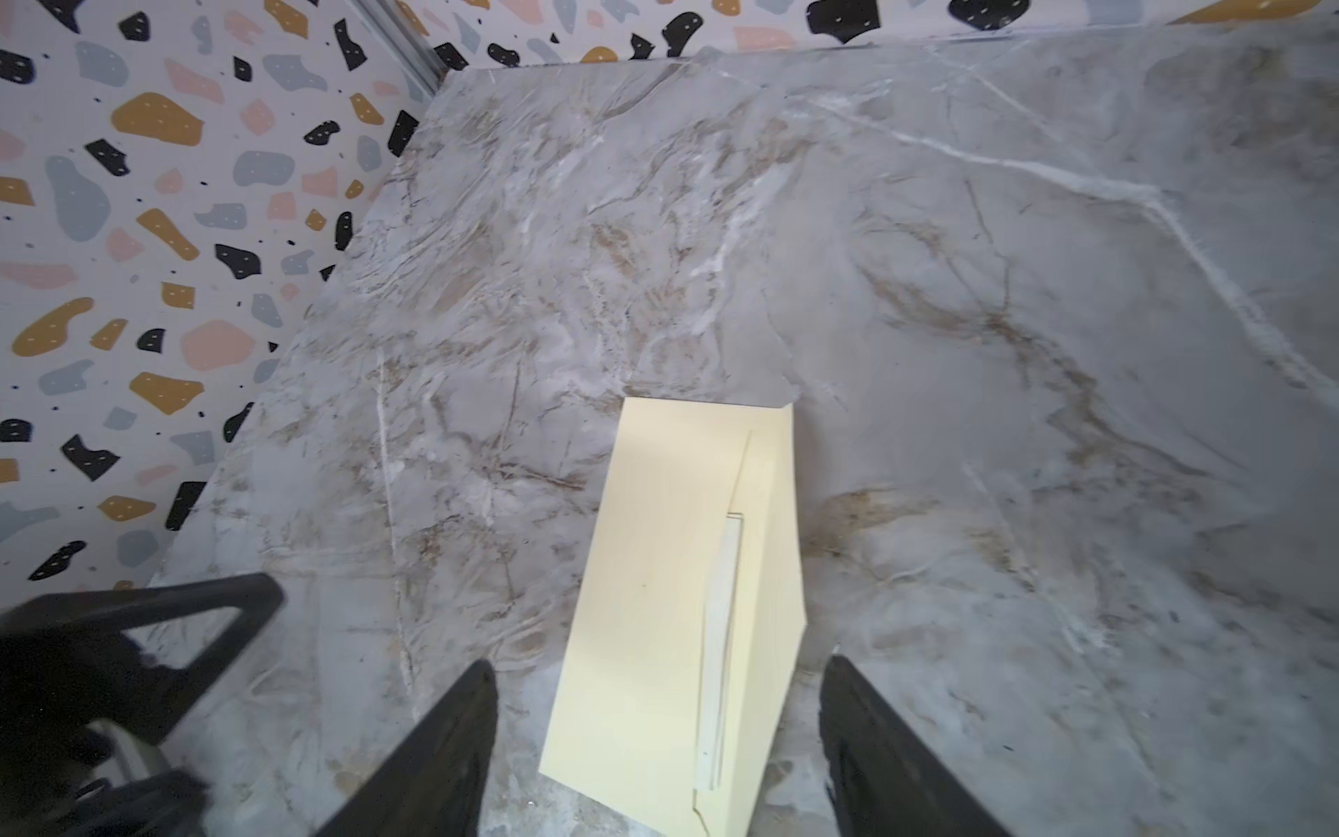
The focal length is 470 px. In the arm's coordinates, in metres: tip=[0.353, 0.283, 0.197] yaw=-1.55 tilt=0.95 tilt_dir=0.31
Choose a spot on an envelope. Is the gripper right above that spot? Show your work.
Envelope: pixel (653, 579)
Going straight down, the gripper lands at: (785, 657)
Gap right in the image ≈ -0.074 m
Gap up in the image ≈ 0.040 m
Image right, in the arm's axes = (cos(yaw), sin(yaw)) = (cos(-1.55), sin(-1.55)) = (0.021, -1.000)
Image up, in the arm's axes = (-sin(yaw), cos(yaw)) = (1.000, 0.021)
Move = gap right × image right + gap up × image up = -0.074 × (0.021, -1.000) + 0.040 × (1.000, 0.021) = (0.038, 0.075) m
Goal = tip + move = (0.353, 0.283) + (0.038, 0.075) = (0.391, 0.358) m
Length of the move = √(0.038² + 0.075²) = 0.084 m
Lined up (within 0.02 m)? 0.084 ≥ 0.02, so no
